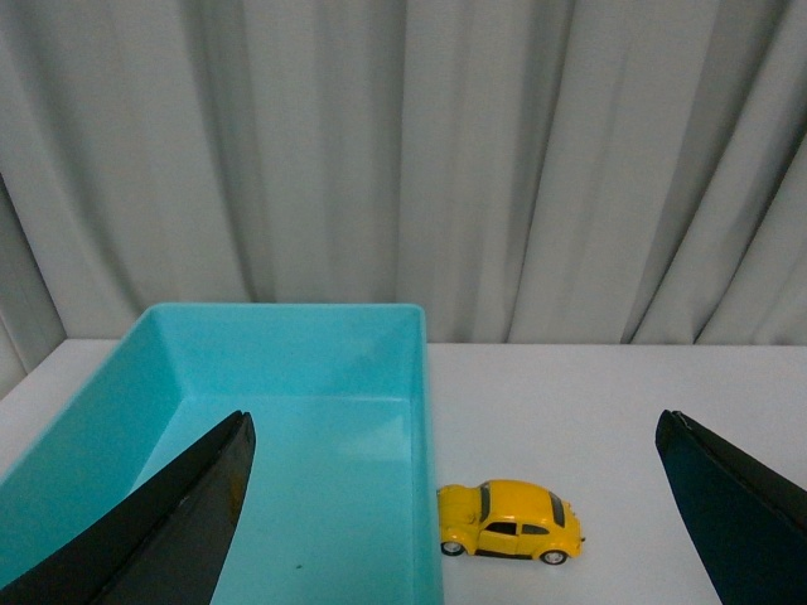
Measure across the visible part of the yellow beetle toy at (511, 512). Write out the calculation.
Real size ≈ 5.1 cm
Edges: (507, 556), (514, 480)
Apparent size = √((514 − 507)² + (556 − 480)²) = 76 px
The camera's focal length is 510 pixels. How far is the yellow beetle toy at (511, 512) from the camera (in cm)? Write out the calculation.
Depth = focal length × real size / apparent size = 510 × 5.1 / 76 = 34.2 cm
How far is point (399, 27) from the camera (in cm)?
40.2
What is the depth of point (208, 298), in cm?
53.2
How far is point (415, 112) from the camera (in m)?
0.424
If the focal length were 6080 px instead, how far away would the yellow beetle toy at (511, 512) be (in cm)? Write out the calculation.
Depth = focal length × real size / apparent size = 6080 × 5.1 / 76 = 408.0 cm
